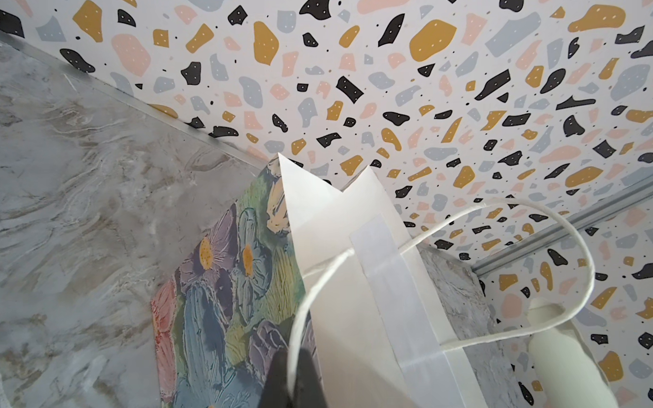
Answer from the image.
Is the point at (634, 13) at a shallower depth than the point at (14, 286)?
No
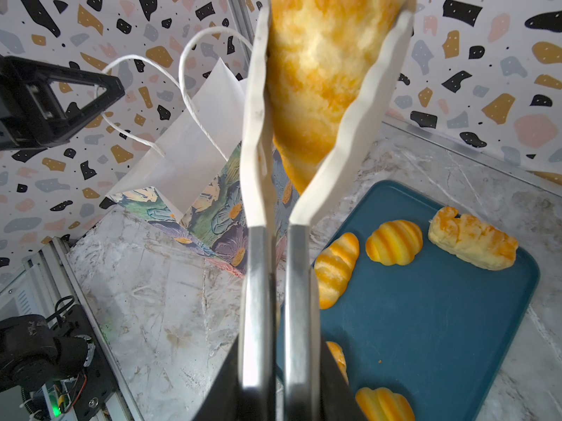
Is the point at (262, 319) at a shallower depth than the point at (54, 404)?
Yes
